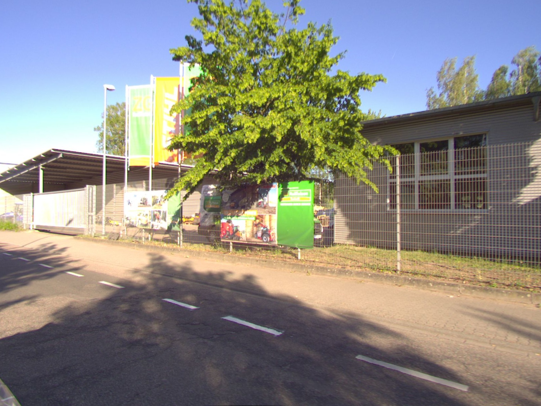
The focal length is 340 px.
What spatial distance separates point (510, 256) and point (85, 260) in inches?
522

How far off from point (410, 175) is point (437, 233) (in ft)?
7.66

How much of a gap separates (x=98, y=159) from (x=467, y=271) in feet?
87.9

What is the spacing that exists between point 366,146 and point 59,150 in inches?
919

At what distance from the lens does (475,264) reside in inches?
354

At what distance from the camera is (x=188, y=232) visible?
38.5ft

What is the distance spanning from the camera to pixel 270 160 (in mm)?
7945

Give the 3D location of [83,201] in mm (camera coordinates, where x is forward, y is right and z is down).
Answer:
(17776, -10249, -94)

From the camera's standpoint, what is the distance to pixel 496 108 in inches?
394

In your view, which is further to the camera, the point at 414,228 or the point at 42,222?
the point at 42,222

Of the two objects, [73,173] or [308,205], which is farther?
[73,173]

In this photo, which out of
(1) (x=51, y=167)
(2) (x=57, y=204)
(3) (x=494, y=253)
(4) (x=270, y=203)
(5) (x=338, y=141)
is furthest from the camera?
(1) (x=51, y=167)

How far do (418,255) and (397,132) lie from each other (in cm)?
407

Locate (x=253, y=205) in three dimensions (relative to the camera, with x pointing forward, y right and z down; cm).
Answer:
(982, -52, 6)

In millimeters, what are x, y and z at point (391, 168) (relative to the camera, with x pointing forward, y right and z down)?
(10070, 3508, -981)

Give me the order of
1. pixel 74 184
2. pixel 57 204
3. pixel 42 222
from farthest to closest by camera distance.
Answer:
pixel 74 184 → pixel 42 222 → pixel 57 204

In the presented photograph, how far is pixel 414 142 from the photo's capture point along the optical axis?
38.3ft

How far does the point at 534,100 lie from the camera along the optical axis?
9.52m

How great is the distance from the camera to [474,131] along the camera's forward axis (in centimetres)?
1050

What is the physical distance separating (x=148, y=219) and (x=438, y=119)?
10.9m

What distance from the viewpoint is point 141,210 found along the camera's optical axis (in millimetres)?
13583

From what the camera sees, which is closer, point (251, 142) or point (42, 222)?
point (251, 142)

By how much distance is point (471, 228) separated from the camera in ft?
34.5
